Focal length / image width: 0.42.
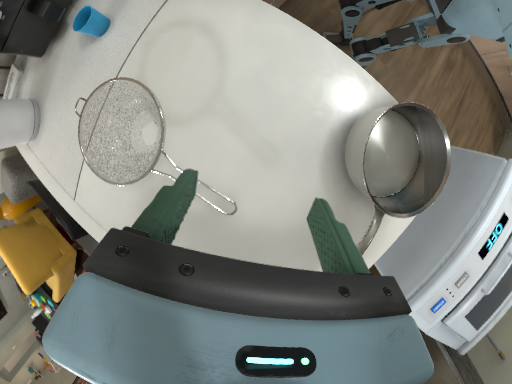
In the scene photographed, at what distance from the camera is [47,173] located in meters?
0.408

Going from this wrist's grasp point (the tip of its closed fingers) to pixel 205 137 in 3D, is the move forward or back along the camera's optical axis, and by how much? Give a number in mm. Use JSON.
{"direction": "forward", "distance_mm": 206}

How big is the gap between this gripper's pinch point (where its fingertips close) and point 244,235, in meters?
0.270

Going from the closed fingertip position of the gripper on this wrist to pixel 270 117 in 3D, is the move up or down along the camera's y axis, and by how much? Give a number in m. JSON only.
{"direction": "up", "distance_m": 0.127}

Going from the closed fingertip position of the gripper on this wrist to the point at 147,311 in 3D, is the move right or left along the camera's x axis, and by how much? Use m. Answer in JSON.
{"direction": "left", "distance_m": 0.025}

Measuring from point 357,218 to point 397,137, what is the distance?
174 millimetres

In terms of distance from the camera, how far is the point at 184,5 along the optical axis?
28.2 centimetres

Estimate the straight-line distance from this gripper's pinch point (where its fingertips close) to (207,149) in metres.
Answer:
0.241

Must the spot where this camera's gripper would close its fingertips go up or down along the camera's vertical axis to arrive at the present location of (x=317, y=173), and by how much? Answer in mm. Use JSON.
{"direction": "up", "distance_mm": 35}

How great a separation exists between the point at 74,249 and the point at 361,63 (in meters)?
2.482

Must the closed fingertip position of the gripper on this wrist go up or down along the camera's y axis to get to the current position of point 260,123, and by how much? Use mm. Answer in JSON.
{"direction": "up", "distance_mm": 117}

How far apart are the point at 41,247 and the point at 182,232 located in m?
1.836

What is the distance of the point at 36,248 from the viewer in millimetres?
1054

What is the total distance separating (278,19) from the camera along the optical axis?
0.286 metres

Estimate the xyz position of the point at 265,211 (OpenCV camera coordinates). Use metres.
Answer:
(0.017, 0.036, 0.391)

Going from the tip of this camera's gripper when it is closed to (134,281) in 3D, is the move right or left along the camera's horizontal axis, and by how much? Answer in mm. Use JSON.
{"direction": "left", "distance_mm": 32}

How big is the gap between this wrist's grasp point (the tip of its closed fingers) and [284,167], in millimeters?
222

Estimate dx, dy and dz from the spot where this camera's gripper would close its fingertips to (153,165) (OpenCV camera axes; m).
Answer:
(-0.159, -0.044, 0.152)

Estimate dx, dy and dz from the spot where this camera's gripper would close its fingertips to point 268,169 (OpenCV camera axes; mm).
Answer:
(22, -42, 215)

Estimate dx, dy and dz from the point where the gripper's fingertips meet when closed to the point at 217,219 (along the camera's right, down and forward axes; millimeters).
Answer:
(-73, 50, 250)
